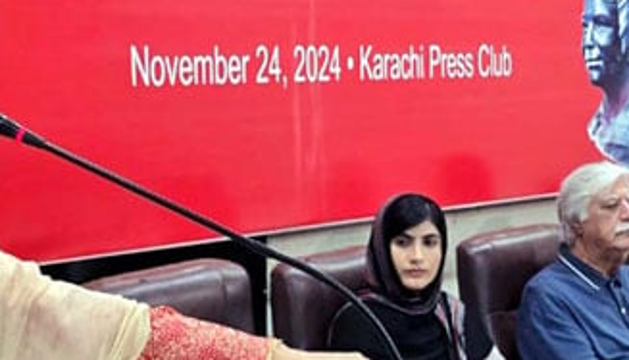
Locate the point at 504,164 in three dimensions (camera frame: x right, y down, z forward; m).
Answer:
(0.59, -0.05, 3.71)

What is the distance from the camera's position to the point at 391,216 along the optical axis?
2722mm

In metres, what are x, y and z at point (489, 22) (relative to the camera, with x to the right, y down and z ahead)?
(0.53, -0.48, 3.63)

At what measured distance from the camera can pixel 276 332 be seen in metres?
2.55

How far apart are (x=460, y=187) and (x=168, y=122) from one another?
1.13 metres

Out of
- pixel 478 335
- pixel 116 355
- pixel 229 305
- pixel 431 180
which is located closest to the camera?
pixel 116 355

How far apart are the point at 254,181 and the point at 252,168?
1.4 inches

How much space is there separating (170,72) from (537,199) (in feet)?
5.10

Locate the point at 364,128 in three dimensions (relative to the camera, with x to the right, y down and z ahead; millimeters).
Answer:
(138, -144, 3279)

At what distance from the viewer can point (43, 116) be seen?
2.53m

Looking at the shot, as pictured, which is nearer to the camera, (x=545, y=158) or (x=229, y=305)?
(x=229, y=305)

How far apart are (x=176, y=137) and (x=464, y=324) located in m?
0.83

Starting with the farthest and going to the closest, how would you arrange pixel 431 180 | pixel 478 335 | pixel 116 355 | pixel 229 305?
pixel 431 180 → pixel 478 335 → pixel 229 305 → pixel 116 355

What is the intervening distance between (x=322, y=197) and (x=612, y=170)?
78 cm

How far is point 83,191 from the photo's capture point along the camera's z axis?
103 inches

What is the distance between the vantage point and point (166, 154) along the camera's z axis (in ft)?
9.13

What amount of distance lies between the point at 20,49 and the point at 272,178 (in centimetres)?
80

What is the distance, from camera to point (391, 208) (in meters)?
2.74

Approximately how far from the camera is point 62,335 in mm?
1361

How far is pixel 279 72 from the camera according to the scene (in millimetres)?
3043

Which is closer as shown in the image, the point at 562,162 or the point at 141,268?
the point at 141,268

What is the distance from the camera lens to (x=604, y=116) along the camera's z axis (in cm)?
405
